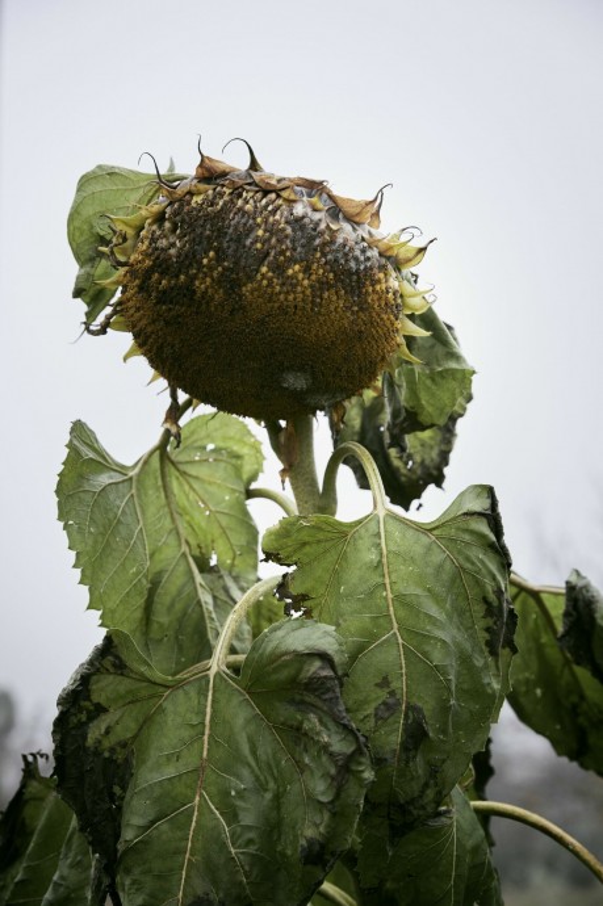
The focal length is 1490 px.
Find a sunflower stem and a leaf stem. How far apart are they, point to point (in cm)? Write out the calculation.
Sunflower stem: at (297, 460), depth ≈ 99.2 cm
Leaf stem: at (238, 619), depth ≈ 91.6 cm
Offset across the image ≈ 10.4 cm
Depth offset = 99.2 - 91.6 = 7.6 cm
Distance = √(offset across the image² + depth offset²) = √(10.4² + 7.6²) = 12.9 cm
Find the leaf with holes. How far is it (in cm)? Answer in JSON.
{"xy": [410, 636], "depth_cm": 85.7}
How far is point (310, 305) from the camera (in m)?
0.850
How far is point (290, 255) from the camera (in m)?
0.849
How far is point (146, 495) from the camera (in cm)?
109.9
